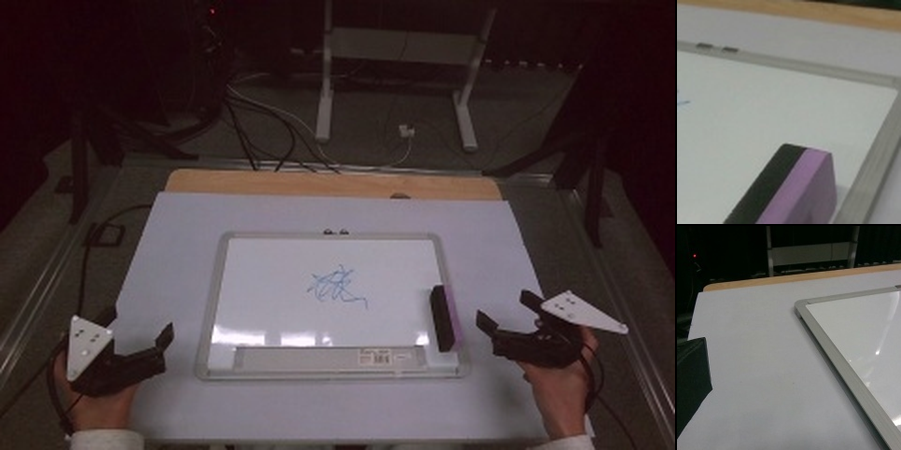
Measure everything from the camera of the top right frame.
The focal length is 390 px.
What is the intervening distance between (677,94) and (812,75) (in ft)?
0.41

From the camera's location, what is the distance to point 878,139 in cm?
28.2

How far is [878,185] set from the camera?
24.8 centimetres

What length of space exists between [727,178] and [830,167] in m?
0.09

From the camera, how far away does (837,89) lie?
34.0 cm

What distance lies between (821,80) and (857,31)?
120 millimetres

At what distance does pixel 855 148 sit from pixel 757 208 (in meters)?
0.11

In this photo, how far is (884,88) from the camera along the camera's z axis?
0.33 metres

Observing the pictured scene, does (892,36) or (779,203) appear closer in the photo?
(779,203)

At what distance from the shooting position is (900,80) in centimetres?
33.8

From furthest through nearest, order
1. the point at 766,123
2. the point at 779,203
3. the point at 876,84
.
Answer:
the point at 876,84, the point at 766,123, the point at 779,203

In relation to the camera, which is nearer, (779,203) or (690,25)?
(779,203)

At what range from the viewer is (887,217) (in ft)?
0.77

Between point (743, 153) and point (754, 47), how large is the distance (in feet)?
0.58

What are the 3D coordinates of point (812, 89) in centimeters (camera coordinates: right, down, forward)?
(2.2, -1.9, 34.4)

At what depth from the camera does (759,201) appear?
7.61 inches

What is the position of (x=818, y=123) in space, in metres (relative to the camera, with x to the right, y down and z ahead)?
(0.024, 0.009, 0.307)

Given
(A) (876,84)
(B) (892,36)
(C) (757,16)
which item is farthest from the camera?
(C) (757,16)

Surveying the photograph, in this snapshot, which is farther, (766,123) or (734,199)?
(766,123)

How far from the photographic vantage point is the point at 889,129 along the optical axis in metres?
0.29

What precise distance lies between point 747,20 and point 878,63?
195 mm

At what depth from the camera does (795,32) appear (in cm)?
45.5

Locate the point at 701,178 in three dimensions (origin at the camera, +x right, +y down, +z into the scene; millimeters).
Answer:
(-62, 48, 275)
